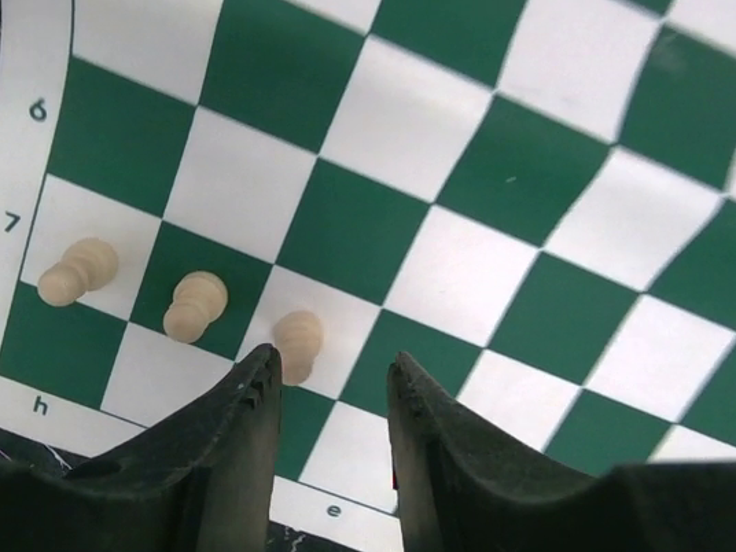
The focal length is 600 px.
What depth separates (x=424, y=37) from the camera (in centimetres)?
16.6

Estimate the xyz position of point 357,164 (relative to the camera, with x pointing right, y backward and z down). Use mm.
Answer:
(-3, -176, -33)

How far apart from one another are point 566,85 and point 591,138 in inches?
0.66

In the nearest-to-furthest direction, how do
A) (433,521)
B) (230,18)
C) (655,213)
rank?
(433,521) < (230,18) < (655,213)

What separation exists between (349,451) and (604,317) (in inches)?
3.80

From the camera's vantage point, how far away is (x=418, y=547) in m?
0.09

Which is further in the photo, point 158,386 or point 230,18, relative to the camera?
point 158,386

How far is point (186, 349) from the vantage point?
19.4cm

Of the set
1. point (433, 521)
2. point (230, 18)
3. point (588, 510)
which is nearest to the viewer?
point (588, 510)

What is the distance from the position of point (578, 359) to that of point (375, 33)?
12.0 cm

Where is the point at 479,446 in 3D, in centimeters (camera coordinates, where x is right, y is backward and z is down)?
(1.6, -8.4, 2.4)

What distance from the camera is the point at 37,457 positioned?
20.8 cm

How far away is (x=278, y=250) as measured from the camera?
0.603 feet

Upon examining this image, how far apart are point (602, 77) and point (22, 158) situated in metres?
0.17

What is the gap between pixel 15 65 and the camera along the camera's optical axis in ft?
0.54

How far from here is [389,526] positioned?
0.22 metres

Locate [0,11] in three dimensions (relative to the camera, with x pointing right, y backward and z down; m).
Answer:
(-0.102, -0.161, -0.074)

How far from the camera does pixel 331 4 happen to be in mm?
162

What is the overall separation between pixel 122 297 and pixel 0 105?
66 mm

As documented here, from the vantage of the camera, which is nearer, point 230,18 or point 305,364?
point 230,18

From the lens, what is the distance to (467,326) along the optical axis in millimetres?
194

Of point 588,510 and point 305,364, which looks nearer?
point 588,510

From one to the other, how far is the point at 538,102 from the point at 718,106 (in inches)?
2.03
